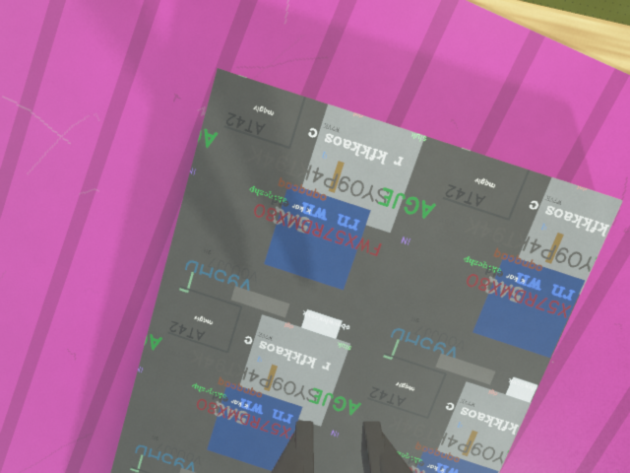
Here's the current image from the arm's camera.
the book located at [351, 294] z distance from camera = 16.7 centimeters.
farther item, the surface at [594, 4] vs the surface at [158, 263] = The surface at [594, 4].
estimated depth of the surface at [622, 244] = 17.4 centimeters.
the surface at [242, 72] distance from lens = 17.2 centimeters.
